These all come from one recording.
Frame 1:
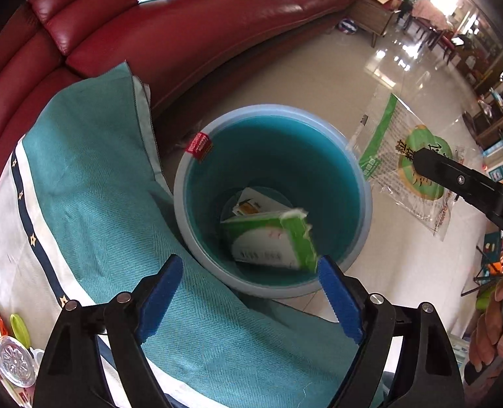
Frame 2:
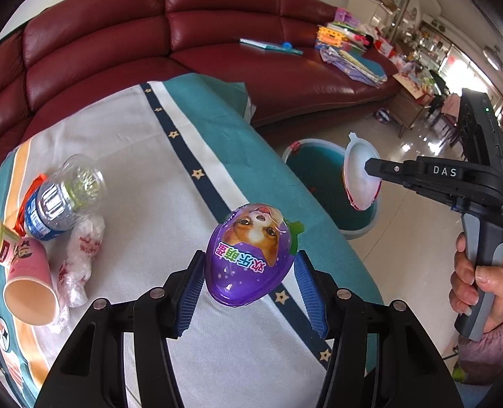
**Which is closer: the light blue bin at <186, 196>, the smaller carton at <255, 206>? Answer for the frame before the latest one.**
The light blue bin

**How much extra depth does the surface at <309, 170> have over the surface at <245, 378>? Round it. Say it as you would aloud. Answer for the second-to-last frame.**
Nine inches

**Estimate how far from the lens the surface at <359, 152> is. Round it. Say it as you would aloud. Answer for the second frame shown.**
Seven inches

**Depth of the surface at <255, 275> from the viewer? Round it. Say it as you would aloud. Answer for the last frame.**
Four inches

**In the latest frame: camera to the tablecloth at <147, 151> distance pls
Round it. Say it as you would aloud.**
Ten inches

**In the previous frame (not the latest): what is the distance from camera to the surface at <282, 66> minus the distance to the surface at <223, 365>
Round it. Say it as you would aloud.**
Twenty-eight inches

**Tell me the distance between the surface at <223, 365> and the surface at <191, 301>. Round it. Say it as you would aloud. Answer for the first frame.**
Two inches

